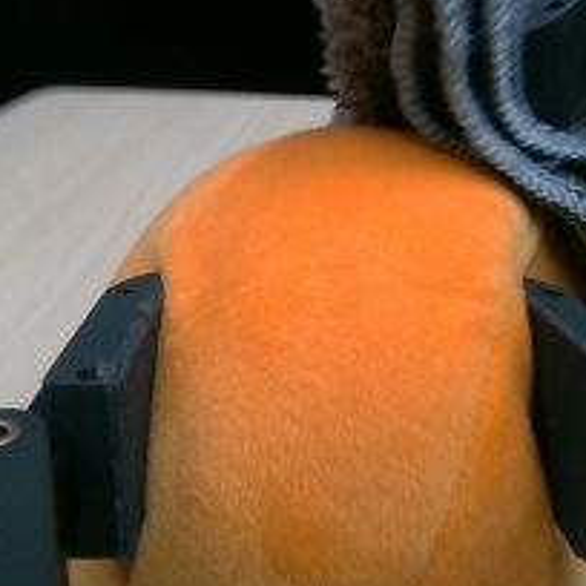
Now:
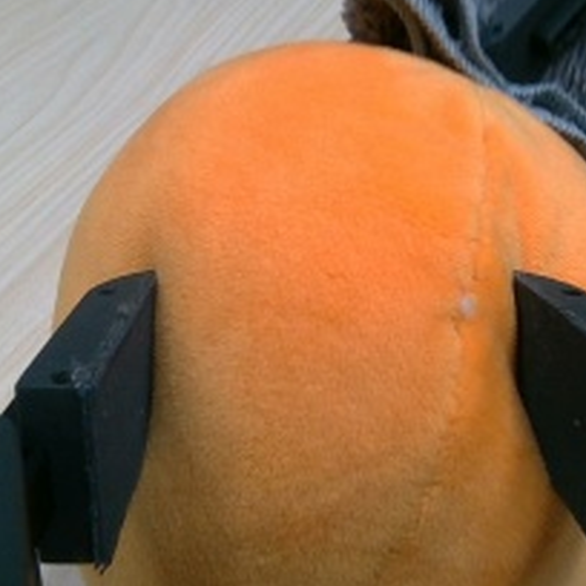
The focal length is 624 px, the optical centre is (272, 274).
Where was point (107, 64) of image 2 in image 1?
[105, 252]
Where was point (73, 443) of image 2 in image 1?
on the gripper
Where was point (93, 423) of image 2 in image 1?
on the gripper
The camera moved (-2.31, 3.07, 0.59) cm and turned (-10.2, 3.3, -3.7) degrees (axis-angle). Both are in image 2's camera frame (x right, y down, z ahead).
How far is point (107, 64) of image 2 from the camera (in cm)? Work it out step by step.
Same point in image 1: (105, 252)
Lens distortion: small
Without the rotation = (105, 252) rotated by (10.2, -3.3, 3.7) degrees = (67, 125)
Disparity in y = 125 - 64 = 61 px
Pixels from centre = 125 - 274 = -149 px
Depth = (focal length × move down - pixels from centre × move ahead) / disparity = (624 × 3.07 - (-149) × 0.59) / 61 = (1915.68 - (-87.91)) / 61 = 2003.59 / 61 = 32.8 cm
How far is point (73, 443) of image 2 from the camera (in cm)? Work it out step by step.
Same point in image 1: it moves with the camera, so can't triangulate
Depth ≈ 6.5 cm
